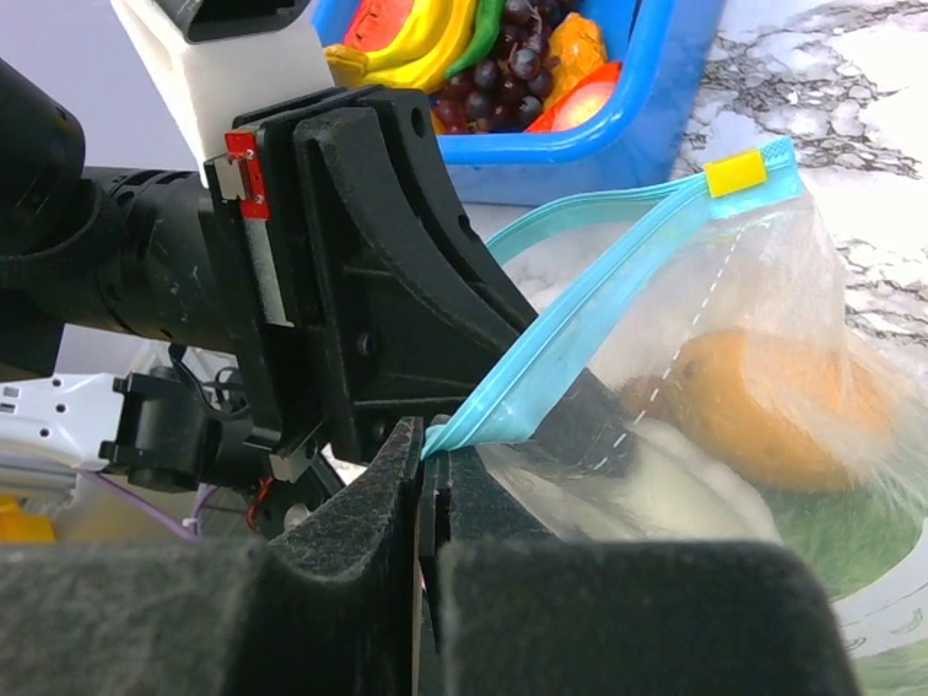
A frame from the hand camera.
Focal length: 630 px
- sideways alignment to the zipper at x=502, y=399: right by 15 mm
